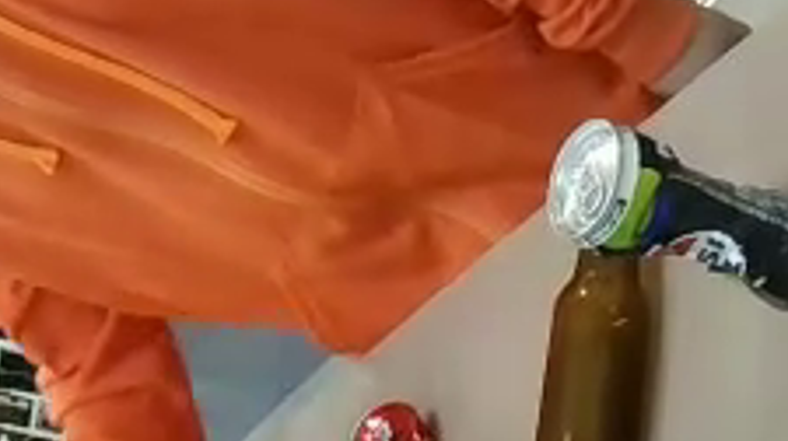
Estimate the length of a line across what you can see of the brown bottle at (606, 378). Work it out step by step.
Real size ≈ 5.7 cm
Edges: (546, 373), (651, 383)
Apparent size = √((651 - 546)² + (383 - 373)²) = 105 px
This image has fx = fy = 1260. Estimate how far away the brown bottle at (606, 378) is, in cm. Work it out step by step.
Depth = focal length × real size / apparent size = 1260 × 5.7 / 105 = 68.4 cm
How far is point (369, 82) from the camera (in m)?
0.84
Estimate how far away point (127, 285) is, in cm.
95.6
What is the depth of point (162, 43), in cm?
79.3
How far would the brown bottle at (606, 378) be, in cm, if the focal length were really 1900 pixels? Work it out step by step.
Depth = focal length × real size / apparent size = 1900 × 5.7 / 105 = 103.1 cm
